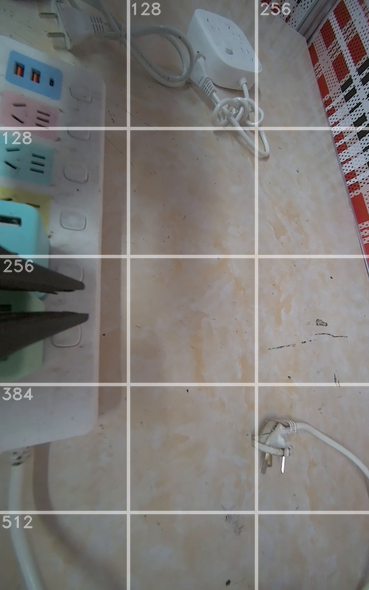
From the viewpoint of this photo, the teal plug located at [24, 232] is 99 millimetres away.
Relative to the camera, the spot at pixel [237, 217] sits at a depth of 271 millimetres.
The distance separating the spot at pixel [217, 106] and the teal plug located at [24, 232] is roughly 318 millimetres.
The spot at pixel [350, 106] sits 480 millimetres from the camera.
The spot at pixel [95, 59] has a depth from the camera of 239 millimetres.
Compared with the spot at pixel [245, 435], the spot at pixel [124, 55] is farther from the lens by 59 millimetres.
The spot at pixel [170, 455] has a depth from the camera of 171 millimetres.
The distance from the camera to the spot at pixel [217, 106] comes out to 284 millimetres.
